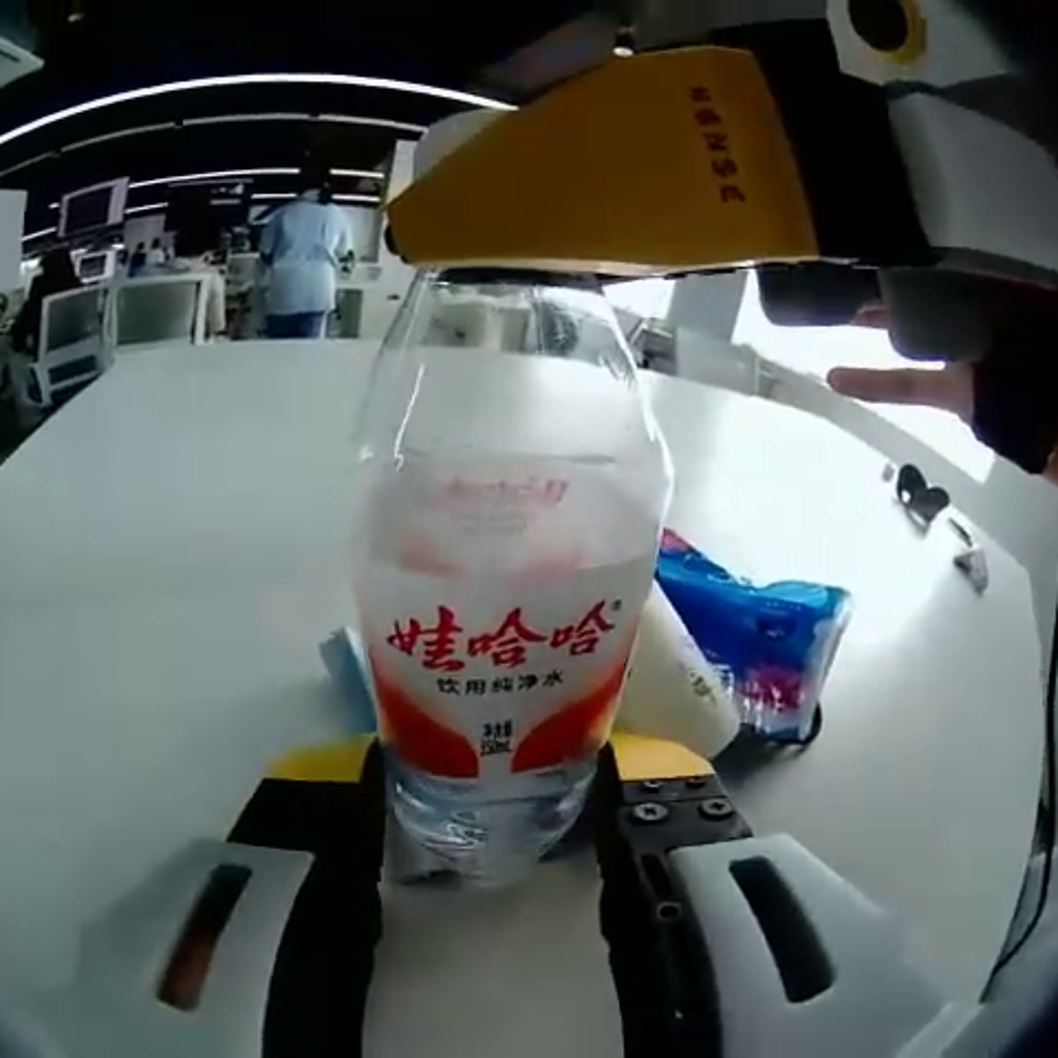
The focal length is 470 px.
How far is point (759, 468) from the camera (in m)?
0.584
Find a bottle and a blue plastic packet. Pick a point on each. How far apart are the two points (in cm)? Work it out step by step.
Bottle: pixel (514, 461), depth ≈ 6.1 cm
Blue plastic packet: pixel (770, 638), depth ≈ 16.6 cm
Difference in the image plane ≈ 13.2 cm
Depth difference = 16.6 - 6.1 = 10.5 cm
Total distance = √(difference in the image plane² + depth difference²) = √(13.2² + 10.5²) = 16.9 cm
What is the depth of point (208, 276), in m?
1.554
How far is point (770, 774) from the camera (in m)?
0.171
